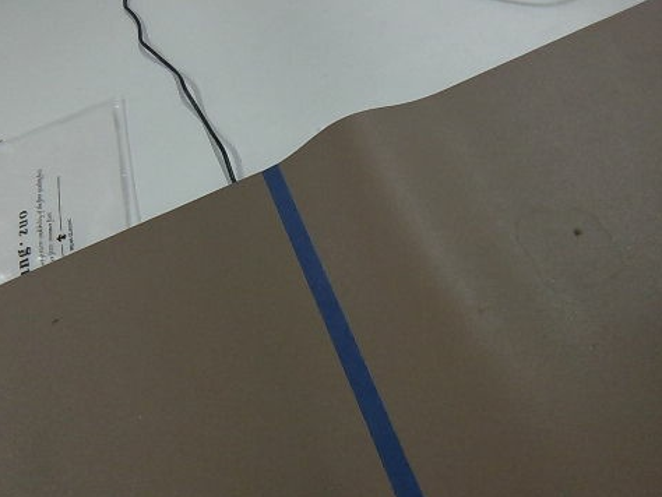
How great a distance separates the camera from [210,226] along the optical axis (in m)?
0.35

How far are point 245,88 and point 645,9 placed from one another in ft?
1.06

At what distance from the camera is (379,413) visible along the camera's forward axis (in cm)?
27.8

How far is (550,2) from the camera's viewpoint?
0.54 meters

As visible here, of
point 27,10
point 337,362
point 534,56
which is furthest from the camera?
point 27,10

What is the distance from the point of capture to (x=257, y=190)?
36.0 cm

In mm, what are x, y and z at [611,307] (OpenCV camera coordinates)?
(122, 26, 279)

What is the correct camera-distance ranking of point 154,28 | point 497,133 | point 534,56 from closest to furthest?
1. point 497,133
2. point 534,56
3. point 154,28

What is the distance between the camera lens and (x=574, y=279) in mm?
290

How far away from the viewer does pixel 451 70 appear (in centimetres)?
52.5

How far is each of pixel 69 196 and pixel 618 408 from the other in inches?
17.71

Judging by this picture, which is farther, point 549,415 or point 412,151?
point 412,151

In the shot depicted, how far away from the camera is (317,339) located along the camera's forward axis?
0.996ft

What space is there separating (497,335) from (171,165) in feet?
1.12

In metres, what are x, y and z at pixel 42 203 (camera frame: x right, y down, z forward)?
(-0.237, -0.037, 0.545)

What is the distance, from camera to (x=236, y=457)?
0.28m

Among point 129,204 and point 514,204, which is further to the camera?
point 129,204

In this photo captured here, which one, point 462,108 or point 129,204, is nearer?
point 462,108

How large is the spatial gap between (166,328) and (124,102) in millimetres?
329

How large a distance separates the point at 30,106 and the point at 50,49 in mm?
77

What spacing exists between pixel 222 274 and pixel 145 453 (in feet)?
0.31

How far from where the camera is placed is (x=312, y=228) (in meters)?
0.34

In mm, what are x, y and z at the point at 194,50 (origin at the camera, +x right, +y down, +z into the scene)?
(-125, -181, 609)
